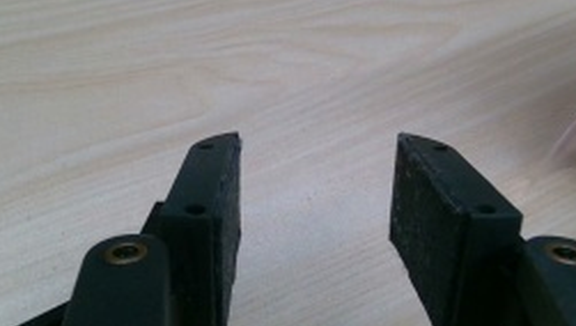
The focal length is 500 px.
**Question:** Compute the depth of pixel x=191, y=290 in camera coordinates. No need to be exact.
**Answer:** The camera is 8cm from pixel x=191, y=290.

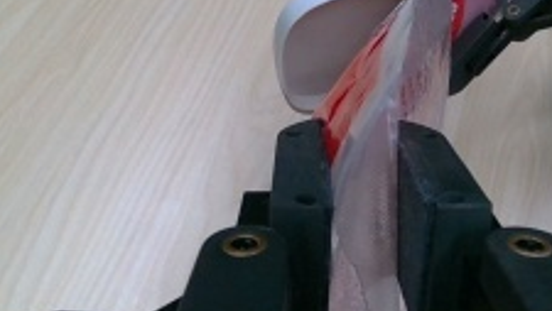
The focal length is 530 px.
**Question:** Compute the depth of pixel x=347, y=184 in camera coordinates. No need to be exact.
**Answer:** The camera is 10cm from pixel x=347, y=184.

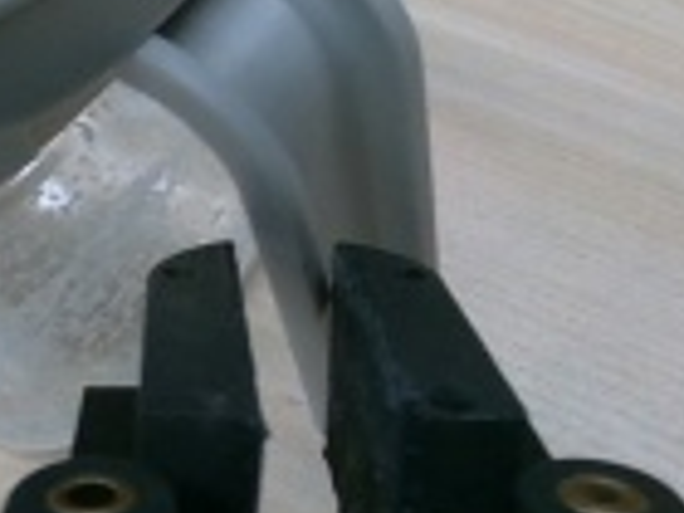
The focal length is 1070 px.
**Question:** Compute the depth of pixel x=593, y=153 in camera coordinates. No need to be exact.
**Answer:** The camera is 19cm from pixel x=593, y=153.

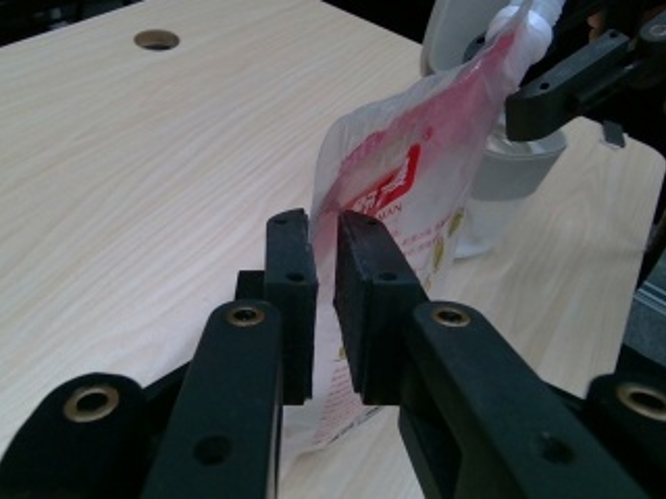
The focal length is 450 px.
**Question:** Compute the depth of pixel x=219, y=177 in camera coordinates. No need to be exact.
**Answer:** The camera is 36cm from pixel x=219, y=177.

